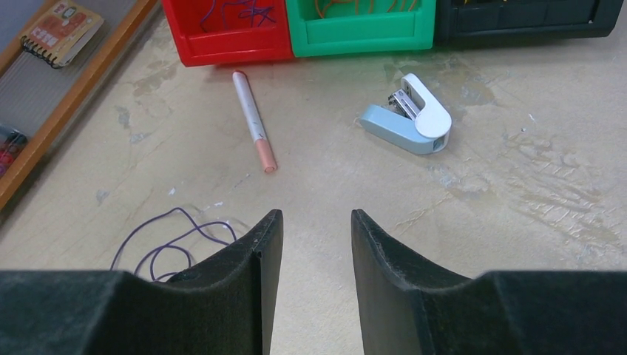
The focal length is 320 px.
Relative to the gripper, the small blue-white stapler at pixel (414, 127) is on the right.
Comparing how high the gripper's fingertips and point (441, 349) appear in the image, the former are higher.
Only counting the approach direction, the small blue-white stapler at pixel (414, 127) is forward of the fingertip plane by 0.10 m.
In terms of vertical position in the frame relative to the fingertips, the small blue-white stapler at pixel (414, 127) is further up.
